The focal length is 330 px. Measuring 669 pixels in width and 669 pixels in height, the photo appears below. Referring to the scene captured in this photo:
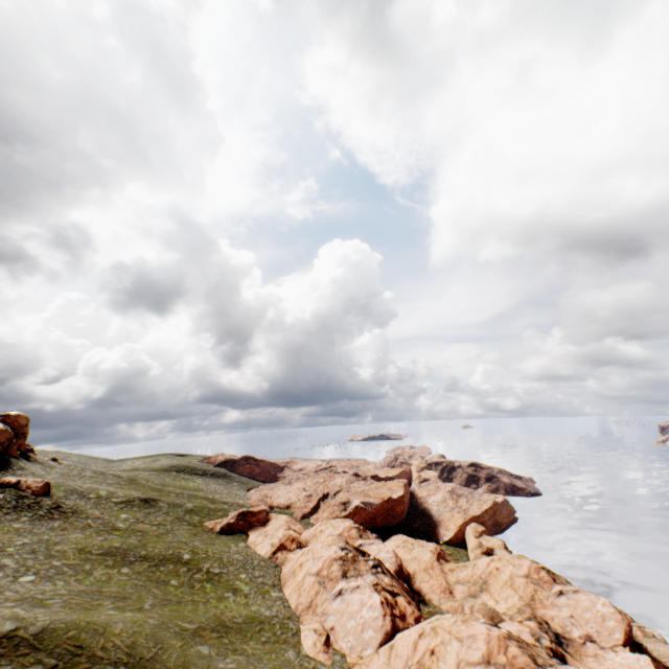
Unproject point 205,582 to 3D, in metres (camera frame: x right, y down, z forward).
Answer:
(-13.35, 25.68, 34.59)

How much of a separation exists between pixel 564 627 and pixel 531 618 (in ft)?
13.2

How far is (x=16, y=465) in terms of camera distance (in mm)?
47406

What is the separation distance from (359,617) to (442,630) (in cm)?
794

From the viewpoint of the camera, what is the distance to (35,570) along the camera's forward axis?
29.1 m

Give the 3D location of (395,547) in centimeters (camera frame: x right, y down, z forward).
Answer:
(1040, 3617, 5688)

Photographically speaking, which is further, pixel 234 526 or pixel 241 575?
pixel 234 526

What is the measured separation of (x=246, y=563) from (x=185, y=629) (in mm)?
17773

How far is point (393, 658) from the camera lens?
82.7 feet

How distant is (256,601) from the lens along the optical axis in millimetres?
33250

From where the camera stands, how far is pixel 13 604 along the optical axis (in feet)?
71.5

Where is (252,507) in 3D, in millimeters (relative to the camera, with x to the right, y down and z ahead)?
(-17003, 35848, 69312)

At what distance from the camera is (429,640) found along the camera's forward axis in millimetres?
24953

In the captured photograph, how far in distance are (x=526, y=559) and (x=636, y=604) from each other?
21416 mm

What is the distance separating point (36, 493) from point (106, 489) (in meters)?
12.6

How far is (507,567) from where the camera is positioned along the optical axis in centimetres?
4616

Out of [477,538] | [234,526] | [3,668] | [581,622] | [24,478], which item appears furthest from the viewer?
[477,538]

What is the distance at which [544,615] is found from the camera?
128 ft

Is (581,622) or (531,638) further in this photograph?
(581,622)

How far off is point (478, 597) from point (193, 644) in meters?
36.7

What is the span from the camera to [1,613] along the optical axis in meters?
19.8

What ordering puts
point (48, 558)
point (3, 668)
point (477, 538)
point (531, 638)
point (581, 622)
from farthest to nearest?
point (477, 538) → point (581, 622) → point (531, 638) → point (48, 558) → point (3, 668)
